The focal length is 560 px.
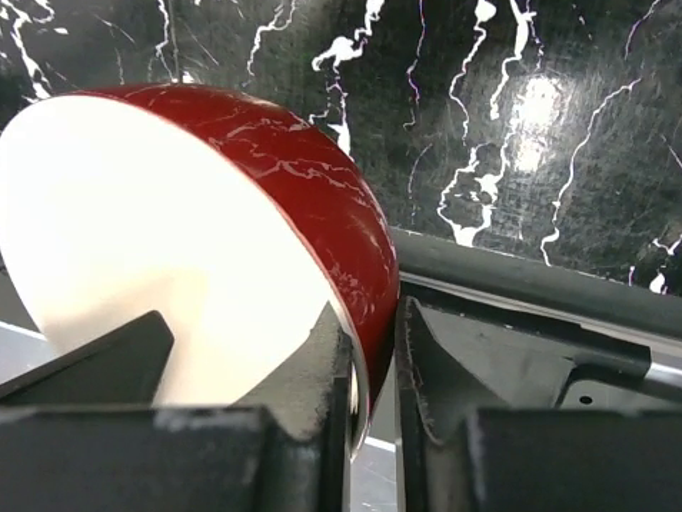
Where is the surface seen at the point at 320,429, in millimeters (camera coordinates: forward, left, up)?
(71, 2, -22)

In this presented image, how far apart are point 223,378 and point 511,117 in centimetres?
14.0

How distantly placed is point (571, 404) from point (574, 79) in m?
0.16

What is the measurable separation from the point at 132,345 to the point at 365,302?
0.314 ft

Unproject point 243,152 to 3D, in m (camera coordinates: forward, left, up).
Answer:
(0.104, 0.018, 0.019)

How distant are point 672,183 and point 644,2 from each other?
0.226ft

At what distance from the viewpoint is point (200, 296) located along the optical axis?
182 mm

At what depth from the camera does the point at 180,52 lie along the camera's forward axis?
244 mm

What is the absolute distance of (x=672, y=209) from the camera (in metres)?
0.21

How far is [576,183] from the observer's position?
21.6 centimetres

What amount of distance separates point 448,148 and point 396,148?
0.072 ft

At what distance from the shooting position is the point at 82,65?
266 mm

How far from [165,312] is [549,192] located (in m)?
0.15

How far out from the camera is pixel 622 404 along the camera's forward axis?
259mm

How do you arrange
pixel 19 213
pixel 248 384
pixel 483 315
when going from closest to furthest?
pixel 19 213, pixel 248 384, pixel 483 315

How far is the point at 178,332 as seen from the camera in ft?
0.60

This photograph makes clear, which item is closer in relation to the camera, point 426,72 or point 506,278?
point 426,72

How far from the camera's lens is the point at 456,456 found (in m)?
0.04

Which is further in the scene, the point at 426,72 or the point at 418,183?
the point at 418,183

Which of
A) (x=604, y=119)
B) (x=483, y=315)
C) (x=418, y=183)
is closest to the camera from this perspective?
(x=604, y=119)

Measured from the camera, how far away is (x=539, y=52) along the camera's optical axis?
19.2 centimetres

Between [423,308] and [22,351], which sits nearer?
[423,308]

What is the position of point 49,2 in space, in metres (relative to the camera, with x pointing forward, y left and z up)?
(0.252, 0.129, 0.113)
